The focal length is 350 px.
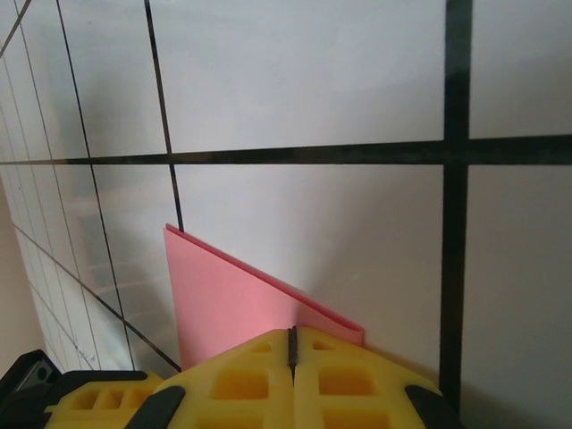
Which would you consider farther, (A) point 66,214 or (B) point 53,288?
(B) point 53,288

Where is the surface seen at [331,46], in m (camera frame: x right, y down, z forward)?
(0.009, -0.034, 0.069)

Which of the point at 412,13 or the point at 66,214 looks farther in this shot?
the point at 66,214

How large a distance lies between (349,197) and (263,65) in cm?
3.8

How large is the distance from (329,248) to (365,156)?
0.02 meters

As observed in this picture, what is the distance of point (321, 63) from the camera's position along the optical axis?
7.1 centimetres

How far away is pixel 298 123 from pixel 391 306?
4.4 cm

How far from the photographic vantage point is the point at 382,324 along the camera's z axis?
75 mm

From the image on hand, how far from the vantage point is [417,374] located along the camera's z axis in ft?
0.23

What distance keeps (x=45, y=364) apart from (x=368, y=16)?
0.22 m

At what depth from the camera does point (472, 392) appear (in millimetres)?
63

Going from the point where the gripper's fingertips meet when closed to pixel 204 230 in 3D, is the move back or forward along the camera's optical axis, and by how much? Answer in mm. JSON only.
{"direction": "forward", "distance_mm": 28}

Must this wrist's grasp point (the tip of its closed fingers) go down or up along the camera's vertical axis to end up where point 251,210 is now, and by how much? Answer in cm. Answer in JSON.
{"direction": "up", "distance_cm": 3.7}

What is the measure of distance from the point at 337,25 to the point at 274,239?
0.172ft

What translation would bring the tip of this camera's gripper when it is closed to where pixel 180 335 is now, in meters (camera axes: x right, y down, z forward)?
(-0.049, 0.018, 0.064)

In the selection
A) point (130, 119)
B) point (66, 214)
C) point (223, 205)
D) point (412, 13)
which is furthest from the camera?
point (66, 214)

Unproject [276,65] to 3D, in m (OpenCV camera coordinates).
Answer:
(-0.002, -0.035, 0.080)

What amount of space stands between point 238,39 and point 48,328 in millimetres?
622

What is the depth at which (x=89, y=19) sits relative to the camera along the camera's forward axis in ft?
0.50

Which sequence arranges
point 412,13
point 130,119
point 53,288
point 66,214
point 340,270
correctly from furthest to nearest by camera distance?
point 53,288 → point 66,214 → point 130,119 → point 340,270 → point 412,13

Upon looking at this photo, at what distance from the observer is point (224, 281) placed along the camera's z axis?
0.12 metres

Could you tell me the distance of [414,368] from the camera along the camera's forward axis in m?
0.07

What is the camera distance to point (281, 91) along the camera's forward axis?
0.265ft

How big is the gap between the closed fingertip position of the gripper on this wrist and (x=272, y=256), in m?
0.03

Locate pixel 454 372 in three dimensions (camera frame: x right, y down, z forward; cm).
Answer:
(3.1, 2.9, 6.5)

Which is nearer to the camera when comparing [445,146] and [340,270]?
[445,146]

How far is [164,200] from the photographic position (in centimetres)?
13.9
